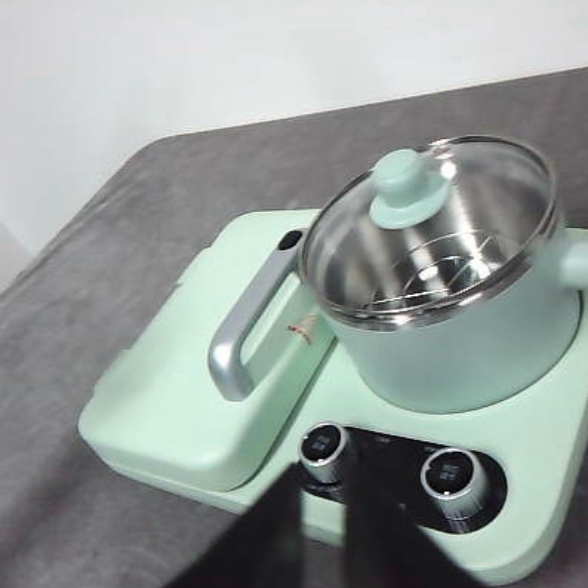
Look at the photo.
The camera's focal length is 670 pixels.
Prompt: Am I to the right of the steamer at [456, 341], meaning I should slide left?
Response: no

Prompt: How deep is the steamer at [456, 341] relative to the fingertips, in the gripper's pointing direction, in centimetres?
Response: around 23.2 cm

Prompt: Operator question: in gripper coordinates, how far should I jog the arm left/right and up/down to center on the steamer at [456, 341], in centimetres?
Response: 7.4 cm right; 6.9 cm down

